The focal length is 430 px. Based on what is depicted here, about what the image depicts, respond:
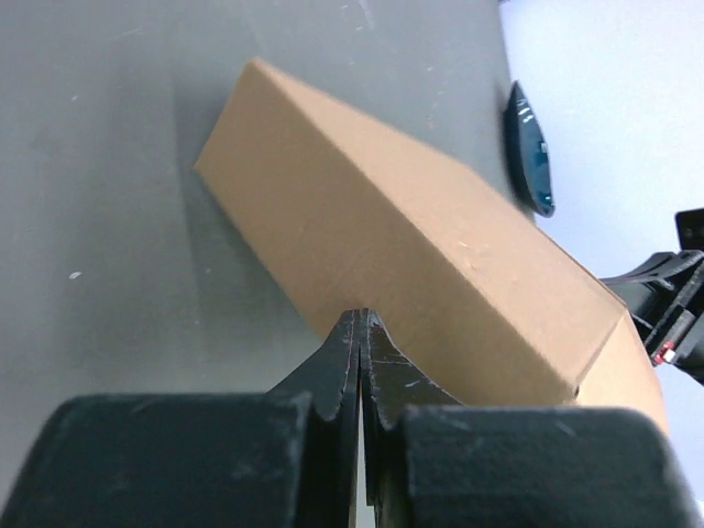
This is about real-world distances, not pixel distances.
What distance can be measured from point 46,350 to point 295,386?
0.140m

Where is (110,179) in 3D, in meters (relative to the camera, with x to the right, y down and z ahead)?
(-0.113, -0.039, 0.194)

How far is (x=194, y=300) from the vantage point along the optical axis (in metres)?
0.220

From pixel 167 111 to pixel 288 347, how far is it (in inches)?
5.85

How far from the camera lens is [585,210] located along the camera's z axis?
72.5cm

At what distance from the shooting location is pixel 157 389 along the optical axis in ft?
0.656

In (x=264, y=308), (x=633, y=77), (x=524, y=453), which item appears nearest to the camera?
(x=524, y=453)

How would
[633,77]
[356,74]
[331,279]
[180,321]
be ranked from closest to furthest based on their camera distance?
[331,279], [180,321], [356,74], [633,77]

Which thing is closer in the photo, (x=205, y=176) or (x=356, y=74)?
(x=205, y=176)

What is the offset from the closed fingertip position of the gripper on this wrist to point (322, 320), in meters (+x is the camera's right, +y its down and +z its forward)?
(-0.014, 0.002, 0.014)

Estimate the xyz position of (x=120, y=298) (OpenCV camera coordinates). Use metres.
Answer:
(-0.106, 0.015, 0.191)

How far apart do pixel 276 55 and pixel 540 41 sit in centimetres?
64.7

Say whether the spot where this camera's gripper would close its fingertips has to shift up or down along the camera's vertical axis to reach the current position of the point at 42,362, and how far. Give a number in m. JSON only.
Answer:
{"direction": "down", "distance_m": 0.019}

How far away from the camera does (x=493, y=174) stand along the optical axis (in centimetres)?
59.3

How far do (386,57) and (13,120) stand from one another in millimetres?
319

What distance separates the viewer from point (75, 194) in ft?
0.598

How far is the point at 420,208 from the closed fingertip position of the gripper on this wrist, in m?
0.048

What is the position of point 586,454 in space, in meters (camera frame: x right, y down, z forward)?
(0.017, 0.014, 0.031)

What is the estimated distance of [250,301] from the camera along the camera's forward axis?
247mm

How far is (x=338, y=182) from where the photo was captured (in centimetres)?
15.8

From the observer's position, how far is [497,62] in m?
0.678

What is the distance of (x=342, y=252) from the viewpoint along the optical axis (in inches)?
6.23

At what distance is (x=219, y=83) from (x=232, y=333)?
145 mm

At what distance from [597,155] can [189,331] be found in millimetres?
722

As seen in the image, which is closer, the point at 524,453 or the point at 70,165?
the point at 524,453

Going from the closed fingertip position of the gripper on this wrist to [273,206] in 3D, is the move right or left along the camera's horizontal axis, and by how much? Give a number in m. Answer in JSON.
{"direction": "left", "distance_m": 0.035}
